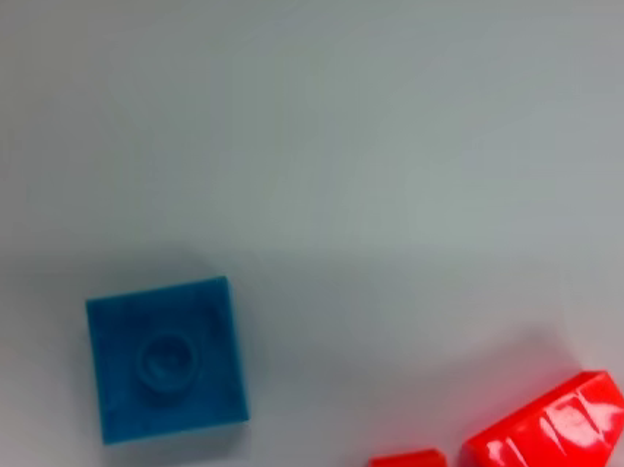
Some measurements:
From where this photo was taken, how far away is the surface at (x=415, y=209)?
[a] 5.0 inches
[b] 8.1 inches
[b] 8.1 inches

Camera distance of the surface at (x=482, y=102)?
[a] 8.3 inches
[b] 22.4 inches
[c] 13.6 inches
[a] 8.3 inches

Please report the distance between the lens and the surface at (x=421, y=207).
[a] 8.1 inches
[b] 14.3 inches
[a] 8.1 inches

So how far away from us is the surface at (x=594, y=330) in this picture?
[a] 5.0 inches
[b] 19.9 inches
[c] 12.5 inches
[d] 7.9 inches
[d] 7.9 inches

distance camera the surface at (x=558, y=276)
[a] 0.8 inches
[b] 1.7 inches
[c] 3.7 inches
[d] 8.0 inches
[d] 8.0 inches

